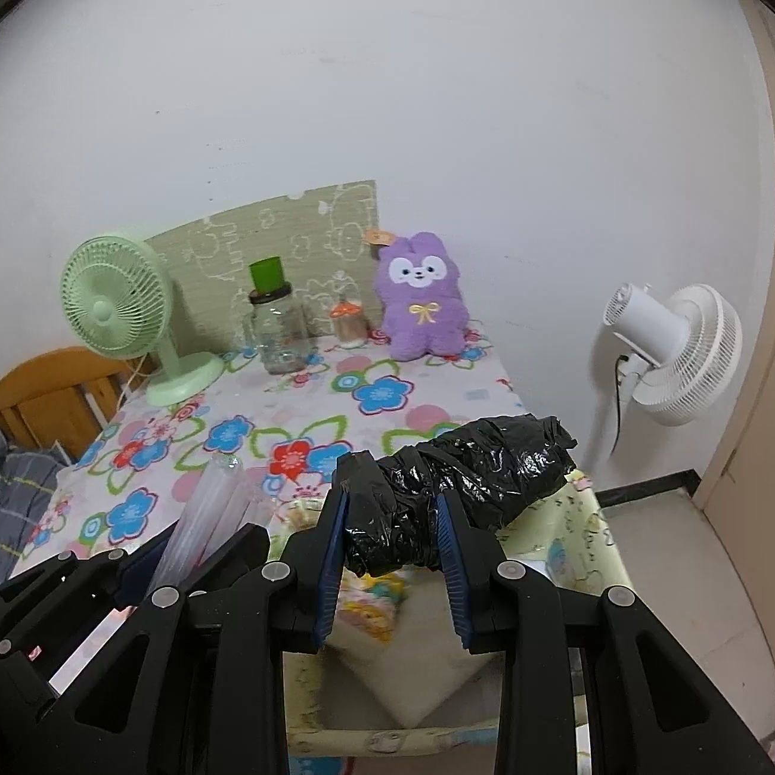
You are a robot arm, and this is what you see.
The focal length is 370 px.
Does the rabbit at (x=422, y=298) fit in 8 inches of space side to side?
yes
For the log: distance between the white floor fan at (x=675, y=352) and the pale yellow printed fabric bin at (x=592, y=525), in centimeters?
about 52.8 centimeters
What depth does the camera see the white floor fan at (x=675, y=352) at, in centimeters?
about 50.6 centimeters
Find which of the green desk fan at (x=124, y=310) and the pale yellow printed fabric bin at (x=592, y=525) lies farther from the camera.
the green desk fan
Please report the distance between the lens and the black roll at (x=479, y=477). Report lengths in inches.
about 5.0 inches
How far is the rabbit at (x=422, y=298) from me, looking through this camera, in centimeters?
about 54.2 centimeters
